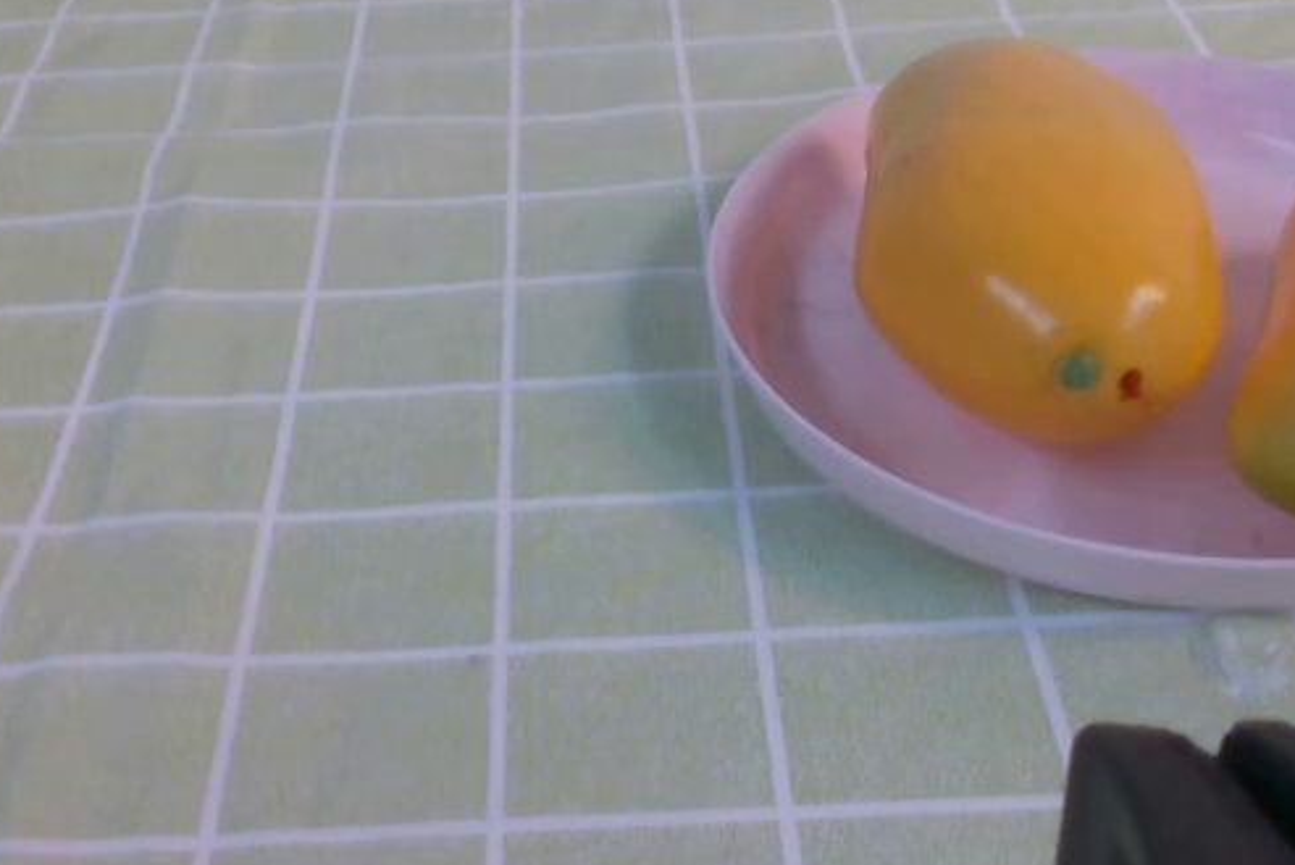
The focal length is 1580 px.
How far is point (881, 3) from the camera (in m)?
0.485
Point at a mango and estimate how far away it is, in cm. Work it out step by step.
Location: (1036, 237)
Edge pixels: (860, 244), (1214, 244)
Size in the image = 1214 − 860 = 354 px
Actual size ≈ 6.5 cm
Depth = focal length × actual size ÷ size in the image = 1580 × 6.5 ÷ 354 = 29.0 cm
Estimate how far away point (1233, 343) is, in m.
0.347
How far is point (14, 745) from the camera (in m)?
0.288
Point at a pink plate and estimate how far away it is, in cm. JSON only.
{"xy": [802, 358], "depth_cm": 35.2}
